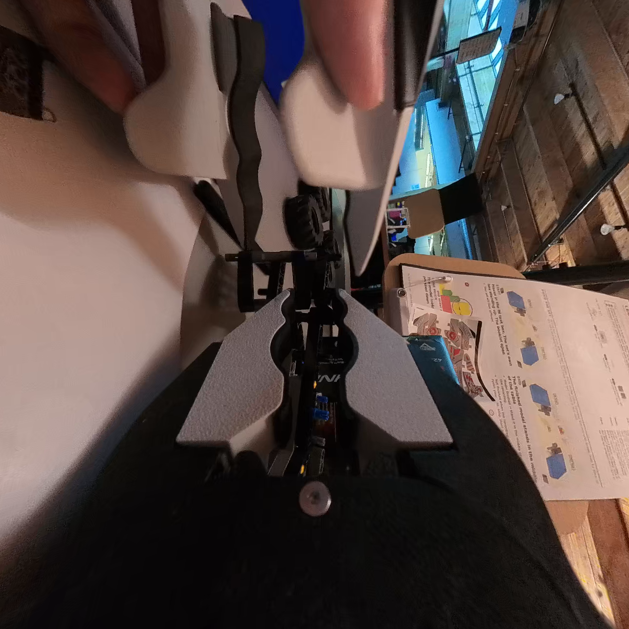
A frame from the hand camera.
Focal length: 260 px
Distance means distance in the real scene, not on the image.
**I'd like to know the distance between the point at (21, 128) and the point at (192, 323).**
roughly 9 centimetres

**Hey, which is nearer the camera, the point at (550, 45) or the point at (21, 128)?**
The point at (21, 128) is closest.

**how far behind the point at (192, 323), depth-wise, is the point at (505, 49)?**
About 383 centimetres further away.

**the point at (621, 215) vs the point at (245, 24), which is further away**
The point at (621, 215) sits farther back.

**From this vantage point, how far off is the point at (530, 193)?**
It's about 500 centimetres away.

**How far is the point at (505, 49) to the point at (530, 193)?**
About 232 centimetres.

